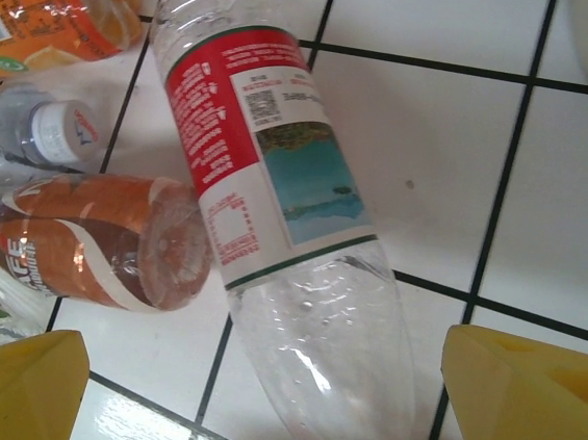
the depth at the label at (x=281, y=204)?
about 13.9 centimeters
What is the true length of the label at (x=281, y=204), not its size in pixels?
about 8.9 centimeters
Ignore everything else; how wide is the label at (x=281, y=204)?
about 5.6 centimeters
